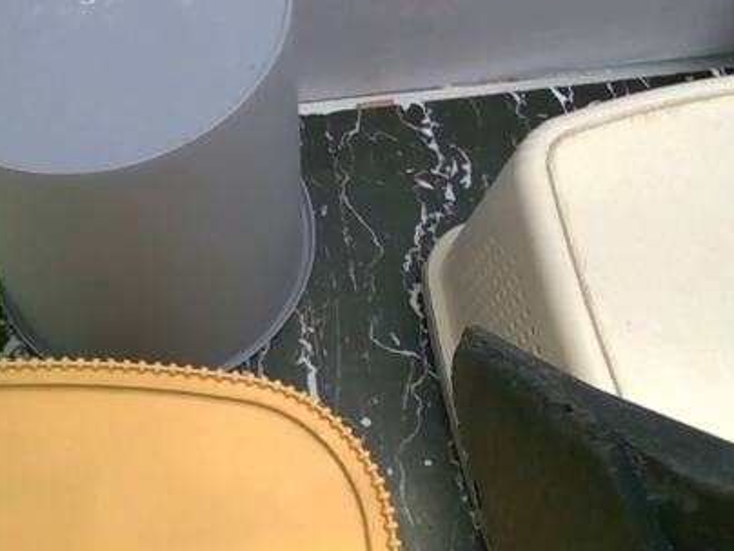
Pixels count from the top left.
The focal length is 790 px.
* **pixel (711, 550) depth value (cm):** 8
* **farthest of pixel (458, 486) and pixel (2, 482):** pixel (458, 486)
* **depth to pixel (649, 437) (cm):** 10
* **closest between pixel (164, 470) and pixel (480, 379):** pixel (480, 379)
